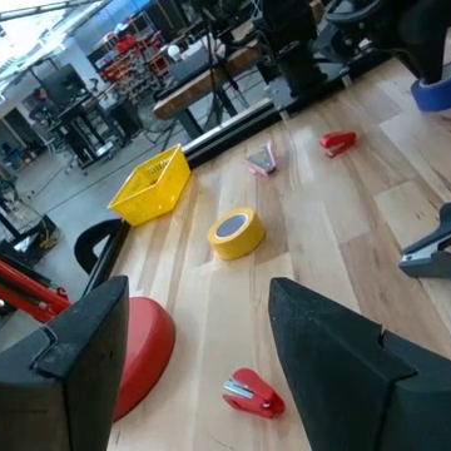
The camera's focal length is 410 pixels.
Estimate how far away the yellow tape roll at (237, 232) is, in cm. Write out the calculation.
Real span ≈ 5.7 cm
Opposite edges: (213, 247), (258, 220)
Apparent span = √((258 - 213)² + (247 - 220)²) = 52 px
Depth = focal length × real span / apparent span = 410 × 5.7 / 52 = 44.9 cm
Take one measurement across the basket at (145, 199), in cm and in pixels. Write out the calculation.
Real span ≈ 16.6 cm
Opposite edges: (129, 222), (181, 150)
Apparent span = √((181 - 129)² + (222 - 150)²) = 89 px
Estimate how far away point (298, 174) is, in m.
0.505
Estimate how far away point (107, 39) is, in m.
4.638
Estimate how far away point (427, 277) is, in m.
0.276
